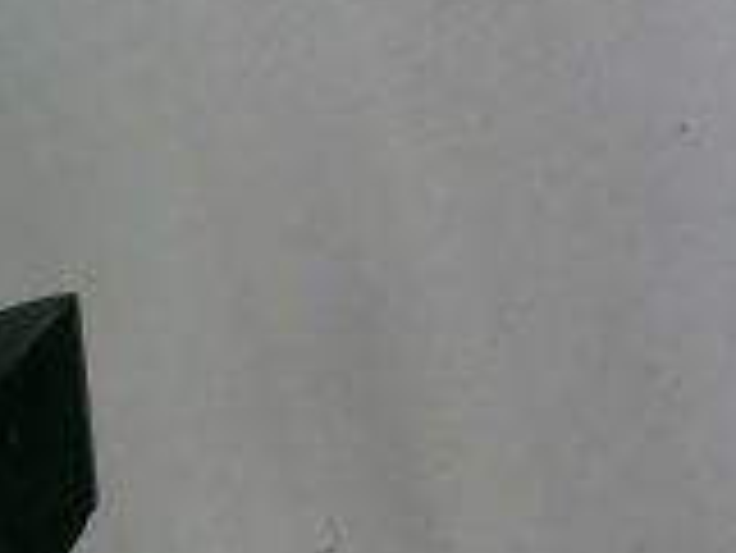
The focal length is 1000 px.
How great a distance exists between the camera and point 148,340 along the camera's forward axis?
0.20m

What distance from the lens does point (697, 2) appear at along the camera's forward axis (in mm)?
214

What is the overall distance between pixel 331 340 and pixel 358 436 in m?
0.02

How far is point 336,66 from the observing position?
210 millimetres

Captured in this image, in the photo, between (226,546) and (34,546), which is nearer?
(34,546)

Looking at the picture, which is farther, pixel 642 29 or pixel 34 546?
pixel 642 29

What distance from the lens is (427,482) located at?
207 millimetres

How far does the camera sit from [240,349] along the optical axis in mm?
206

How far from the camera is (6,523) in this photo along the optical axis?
3.16 inches

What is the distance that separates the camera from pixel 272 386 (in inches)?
8.13

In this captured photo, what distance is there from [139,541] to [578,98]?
13.1 cm

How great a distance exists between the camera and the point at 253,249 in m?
0.21

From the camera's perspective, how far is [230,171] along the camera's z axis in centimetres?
20.8

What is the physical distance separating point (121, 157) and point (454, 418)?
0.289 feet

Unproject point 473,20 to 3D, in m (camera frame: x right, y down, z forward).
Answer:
(0.022, -0.054, 0.211)

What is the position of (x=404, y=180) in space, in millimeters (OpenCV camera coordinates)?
(8, -20, 209)

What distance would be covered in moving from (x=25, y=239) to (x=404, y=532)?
99 mm

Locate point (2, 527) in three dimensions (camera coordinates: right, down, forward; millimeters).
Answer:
(-29, 20, 80)

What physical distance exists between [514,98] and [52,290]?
0.342 feet
